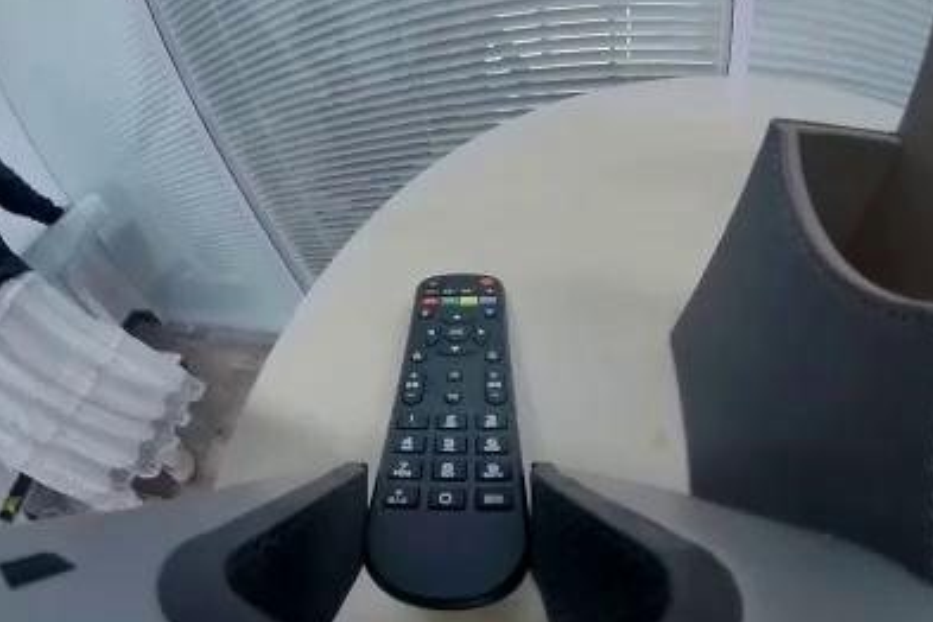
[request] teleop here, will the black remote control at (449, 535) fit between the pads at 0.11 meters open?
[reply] Yes
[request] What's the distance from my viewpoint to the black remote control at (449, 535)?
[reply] 0.100 meters
